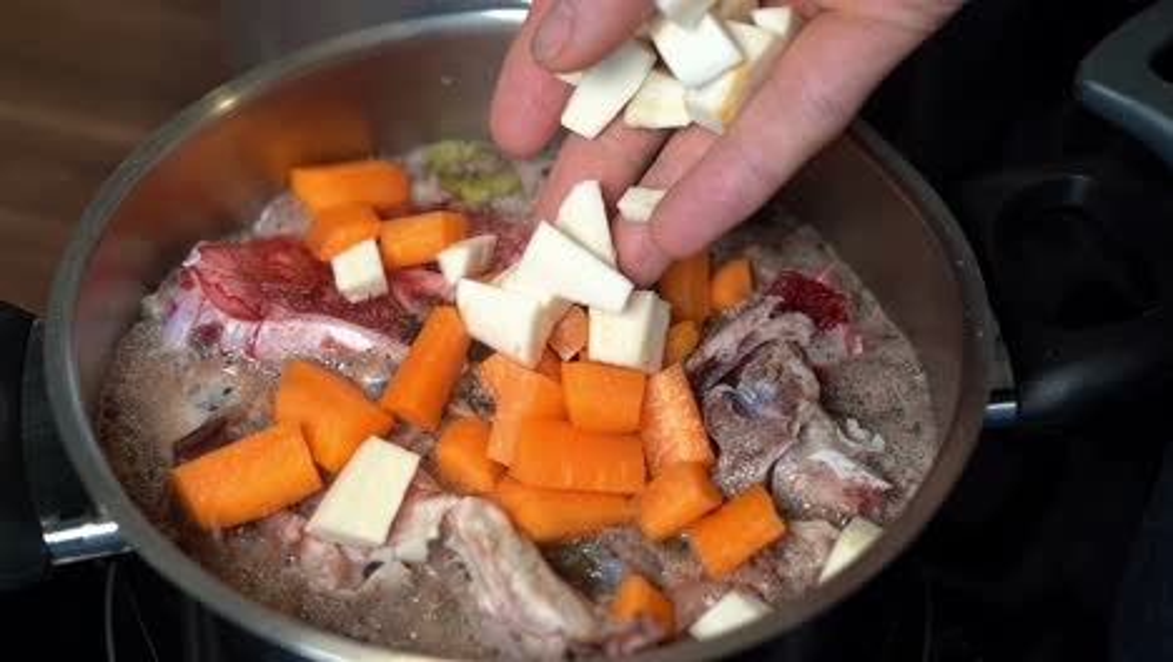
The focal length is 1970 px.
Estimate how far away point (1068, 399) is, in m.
0.54
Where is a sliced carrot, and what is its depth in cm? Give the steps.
Pixel: (246, 477)
Opposite edges: (179, 500), (312, 457)
Apparent span = sqrt((312 - 179)^2 + (500 - 457)^2) = 140 px
True span ≈ 3.9 cm
Distance from the camera = focal length * true span / apparent span = 1970 * 3.9 / 140 = 54.9 cm
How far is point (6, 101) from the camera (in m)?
0.75
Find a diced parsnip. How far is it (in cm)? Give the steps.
Pixel: (570, 272)
Opposite edges: (525, 254), (627, 297)
Apparent span = sqrt((627 - 525)^2 + (297 - 254)^2) = 111 px
True span ≈ 3.2 cm
Distance from the camera = focal length * true span / apparent span = 1970 * 3.2 / 111 = 56.8 cm
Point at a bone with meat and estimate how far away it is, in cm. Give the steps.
Pixel: (783, 404)
Opposite edges: (750, 302), (815, 515)
Apparent span = sqrt((815 - 750)^2 + (515 - 302)^2) = 223 px
True span ≈ 6.4 cm
Distance from the camera = focal length * true span / apparent span = 1970 * 6.4 / 223 = 56.5 cm
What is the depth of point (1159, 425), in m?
0.66
